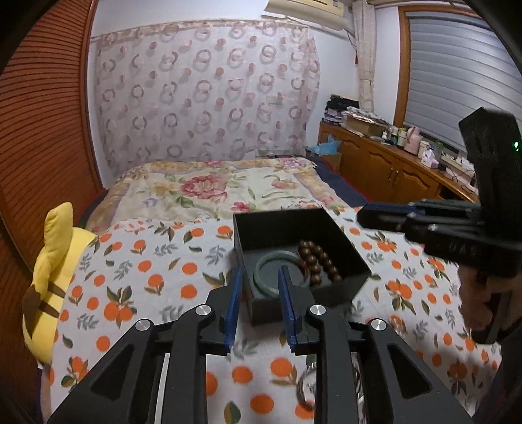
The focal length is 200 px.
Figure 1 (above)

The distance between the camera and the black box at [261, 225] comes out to 0.27 m.
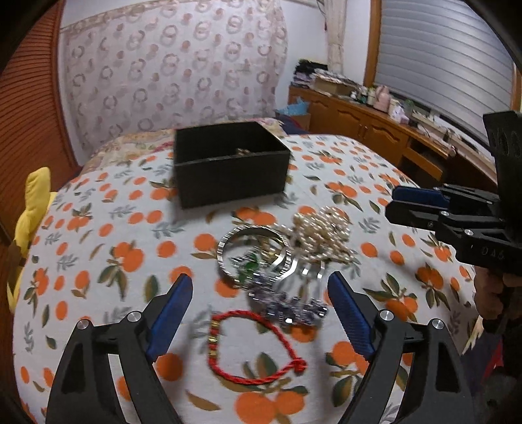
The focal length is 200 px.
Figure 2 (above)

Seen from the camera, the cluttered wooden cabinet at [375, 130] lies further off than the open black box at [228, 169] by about 1.01 m.
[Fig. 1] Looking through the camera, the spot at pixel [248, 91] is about 1.67 m away.
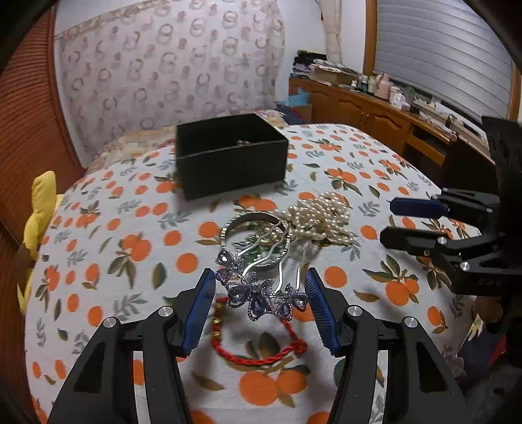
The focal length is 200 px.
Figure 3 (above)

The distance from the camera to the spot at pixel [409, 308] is 0.13 m.
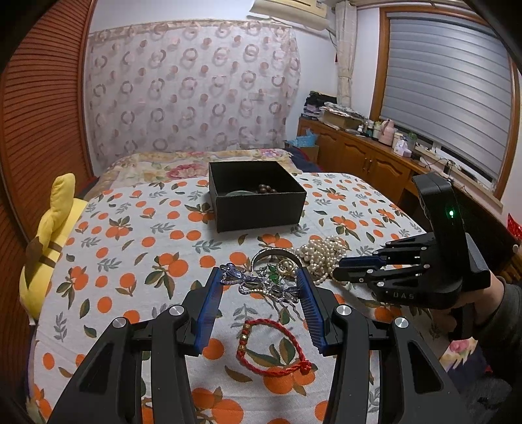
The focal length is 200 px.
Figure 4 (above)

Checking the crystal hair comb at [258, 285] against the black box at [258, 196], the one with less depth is the crystal hair comb.
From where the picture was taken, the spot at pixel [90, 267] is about 0.19 m away.
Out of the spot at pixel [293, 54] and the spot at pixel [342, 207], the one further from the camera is the spot at pixel [293, 54].
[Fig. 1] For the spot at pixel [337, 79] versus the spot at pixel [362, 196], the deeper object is the spot at pixel [337, 79].
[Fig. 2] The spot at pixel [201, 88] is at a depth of 1.63 m.
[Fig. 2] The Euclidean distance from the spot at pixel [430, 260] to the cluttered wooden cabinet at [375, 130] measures 1.41 m.
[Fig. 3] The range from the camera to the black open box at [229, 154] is 0.20 m.
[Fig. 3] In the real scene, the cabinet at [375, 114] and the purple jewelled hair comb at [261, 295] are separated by 1.58 m, point to point.
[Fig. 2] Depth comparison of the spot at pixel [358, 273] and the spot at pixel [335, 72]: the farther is the spot at pixel [335, 72].
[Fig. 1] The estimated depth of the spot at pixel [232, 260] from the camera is 0.26 m.
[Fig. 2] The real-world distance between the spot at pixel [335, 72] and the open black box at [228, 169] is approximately 2.23 m.
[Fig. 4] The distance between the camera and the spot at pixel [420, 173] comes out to 1.01 m.
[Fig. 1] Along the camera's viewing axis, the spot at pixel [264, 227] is 0.27 m out.
